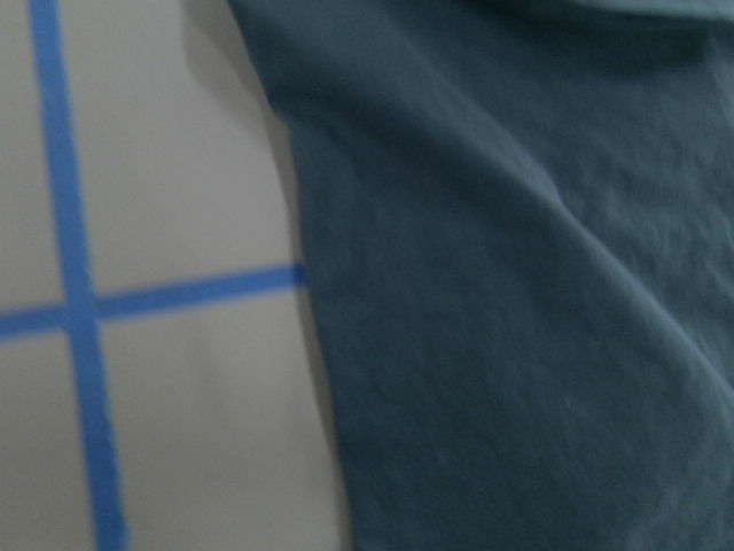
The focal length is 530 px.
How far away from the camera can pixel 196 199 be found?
19.6 centimetres

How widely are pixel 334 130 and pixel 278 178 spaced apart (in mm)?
29

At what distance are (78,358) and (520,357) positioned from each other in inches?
6.16

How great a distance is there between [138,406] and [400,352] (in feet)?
0.30

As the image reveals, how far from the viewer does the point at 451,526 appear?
191mm

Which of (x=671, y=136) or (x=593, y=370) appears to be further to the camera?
(x=671, y=136)

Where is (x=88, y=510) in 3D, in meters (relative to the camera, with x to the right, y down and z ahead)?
(-0.088, 0.073, 0.169)

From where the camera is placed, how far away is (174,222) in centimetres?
19.2

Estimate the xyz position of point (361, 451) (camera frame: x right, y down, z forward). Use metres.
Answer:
(-0.002, 0.062, 0.191)

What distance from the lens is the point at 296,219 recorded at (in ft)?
0.67

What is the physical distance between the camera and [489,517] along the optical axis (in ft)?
0.63

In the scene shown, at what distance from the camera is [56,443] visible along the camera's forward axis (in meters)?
0.17

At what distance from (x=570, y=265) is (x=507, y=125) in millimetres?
64

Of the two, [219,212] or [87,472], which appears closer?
[87,472]

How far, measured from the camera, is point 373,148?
0.679 ft

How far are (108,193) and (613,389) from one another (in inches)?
7.94

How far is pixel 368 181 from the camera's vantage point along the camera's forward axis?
205 mm

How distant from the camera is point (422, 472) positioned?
0.633 feet

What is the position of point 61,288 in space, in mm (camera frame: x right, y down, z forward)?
(-103, 3, 179)

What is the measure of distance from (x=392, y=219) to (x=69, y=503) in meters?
0.14

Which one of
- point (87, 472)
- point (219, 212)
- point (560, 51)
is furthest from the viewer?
point (560, 51)

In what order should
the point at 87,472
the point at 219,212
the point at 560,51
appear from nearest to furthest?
the point at 87,472
the point at 219,212
the point at 560,51

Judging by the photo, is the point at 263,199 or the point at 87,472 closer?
the point at 87,472
